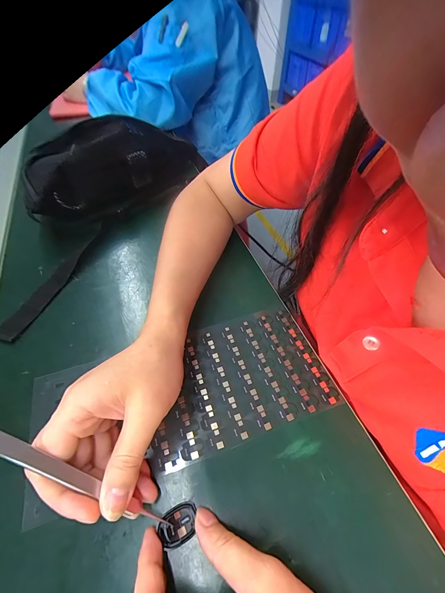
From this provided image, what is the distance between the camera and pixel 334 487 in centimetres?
19.4

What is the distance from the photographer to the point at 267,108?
71.2 centimetres

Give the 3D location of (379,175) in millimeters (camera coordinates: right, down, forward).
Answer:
(107, -82, 180)

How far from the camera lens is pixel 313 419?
222 millimetres

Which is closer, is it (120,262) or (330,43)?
(120,262)

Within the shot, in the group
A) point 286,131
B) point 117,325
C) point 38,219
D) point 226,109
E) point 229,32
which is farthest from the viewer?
point 226,109

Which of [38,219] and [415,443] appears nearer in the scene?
[415,443]

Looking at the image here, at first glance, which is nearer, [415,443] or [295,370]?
[415,443]

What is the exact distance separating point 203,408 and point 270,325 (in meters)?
0.108

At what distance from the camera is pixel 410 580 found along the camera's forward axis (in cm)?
16.7

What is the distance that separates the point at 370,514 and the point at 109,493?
176mm

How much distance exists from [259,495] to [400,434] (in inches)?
4.32

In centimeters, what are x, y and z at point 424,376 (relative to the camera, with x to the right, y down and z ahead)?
(13.3, 5.3, 17.4)

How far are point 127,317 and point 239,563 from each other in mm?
217

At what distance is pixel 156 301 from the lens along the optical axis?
22.9 cm

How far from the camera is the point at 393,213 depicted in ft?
0.534

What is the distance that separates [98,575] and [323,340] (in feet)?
0.763

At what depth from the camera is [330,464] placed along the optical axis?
20.3 cm

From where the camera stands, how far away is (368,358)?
0.206 m

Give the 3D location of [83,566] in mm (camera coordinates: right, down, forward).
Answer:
(-88, 171, 168)

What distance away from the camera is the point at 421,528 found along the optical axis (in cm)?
18.1

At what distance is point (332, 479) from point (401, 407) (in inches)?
2.89

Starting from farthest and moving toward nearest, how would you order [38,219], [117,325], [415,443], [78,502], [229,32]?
[229,32], [38,219], [117,325], [415,443], [78,502]
